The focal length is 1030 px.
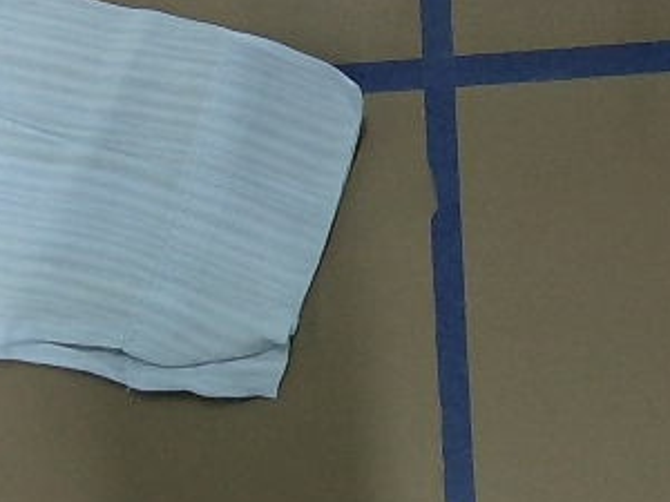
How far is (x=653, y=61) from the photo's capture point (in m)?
0.319

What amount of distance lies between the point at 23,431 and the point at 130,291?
0.197ft

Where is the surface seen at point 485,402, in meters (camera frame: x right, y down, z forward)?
(0.048, 0.048, 0.325)

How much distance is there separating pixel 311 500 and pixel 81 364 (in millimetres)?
88

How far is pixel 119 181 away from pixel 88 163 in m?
0.012

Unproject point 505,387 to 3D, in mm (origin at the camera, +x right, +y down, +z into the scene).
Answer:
(54, 43, 325)

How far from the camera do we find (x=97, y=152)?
343mm

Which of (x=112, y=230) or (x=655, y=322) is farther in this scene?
(x=112, y=230)

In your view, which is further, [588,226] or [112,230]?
[112,230]

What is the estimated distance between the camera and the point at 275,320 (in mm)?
332

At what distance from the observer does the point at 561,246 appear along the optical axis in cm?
32.3

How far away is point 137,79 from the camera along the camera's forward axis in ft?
1.120

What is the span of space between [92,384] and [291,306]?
0.235ft

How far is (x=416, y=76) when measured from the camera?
0.330 metres

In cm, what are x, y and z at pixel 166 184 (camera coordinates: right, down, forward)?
(-5.4, -2.2, 34.0)

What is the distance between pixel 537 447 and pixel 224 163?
135 millimetres

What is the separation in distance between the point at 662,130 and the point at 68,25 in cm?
19.5

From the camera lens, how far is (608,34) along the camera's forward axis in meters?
0.321

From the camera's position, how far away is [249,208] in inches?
13.19

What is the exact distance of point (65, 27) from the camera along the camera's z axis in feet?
1.138

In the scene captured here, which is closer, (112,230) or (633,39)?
(633,39)
